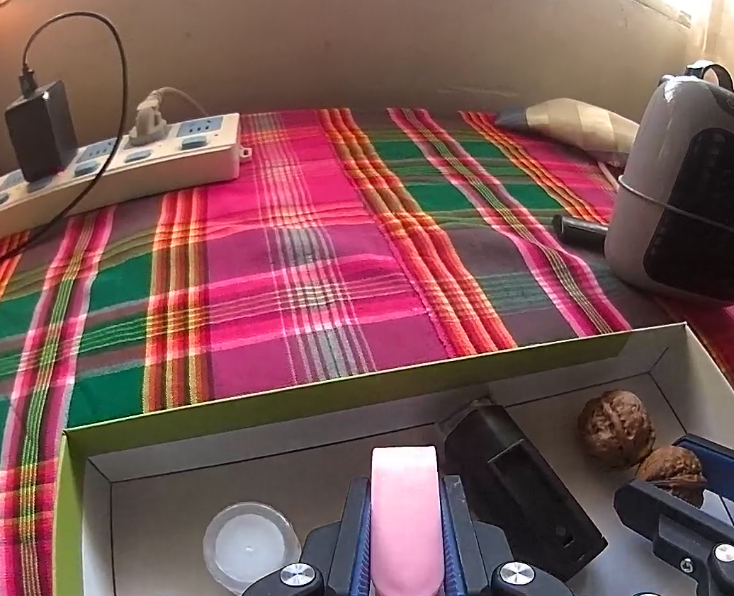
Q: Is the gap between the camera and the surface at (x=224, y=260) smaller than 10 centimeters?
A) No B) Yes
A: A
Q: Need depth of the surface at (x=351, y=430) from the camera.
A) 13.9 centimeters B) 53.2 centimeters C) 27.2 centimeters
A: A
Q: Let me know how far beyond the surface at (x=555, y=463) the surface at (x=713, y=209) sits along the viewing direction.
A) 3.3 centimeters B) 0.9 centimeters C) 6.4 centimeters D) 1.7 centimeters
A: A
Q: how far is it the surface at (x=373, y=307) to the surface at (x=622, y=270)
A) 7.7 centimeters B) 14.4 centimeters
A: B
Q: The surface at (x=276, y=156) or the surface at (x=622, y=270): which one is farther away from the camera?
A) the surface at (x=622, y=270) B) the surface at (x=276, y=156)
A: B
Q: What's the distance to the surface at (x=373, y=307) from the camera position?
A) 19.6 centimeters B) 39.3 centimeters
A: A
